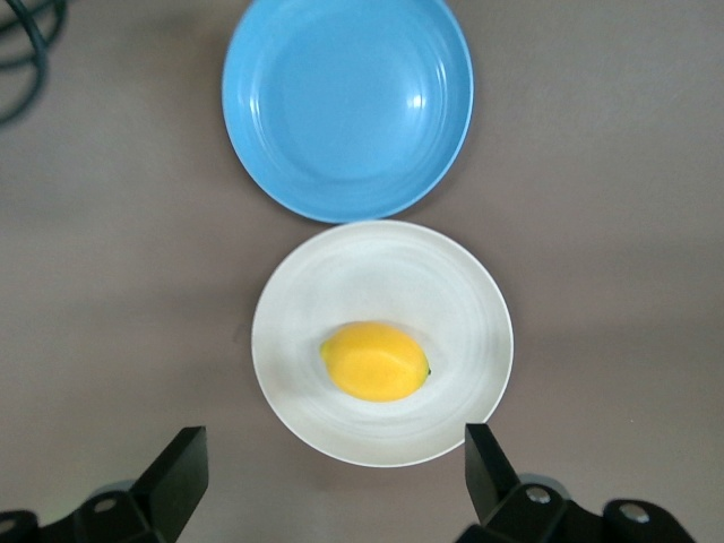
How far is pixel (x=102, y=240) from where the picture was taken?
40.3 cm
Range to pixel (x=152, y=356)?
42.2 cm
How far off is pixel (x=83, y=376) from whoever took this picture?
43.2 cm
